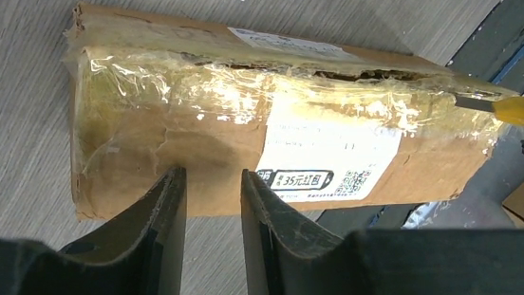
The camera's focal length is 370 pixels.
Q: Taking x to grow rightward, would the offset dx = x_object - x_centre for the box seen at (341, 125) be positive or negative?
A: Positive.
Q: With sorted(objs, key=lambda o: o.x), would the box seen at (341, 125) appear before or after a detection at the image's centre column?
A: After.
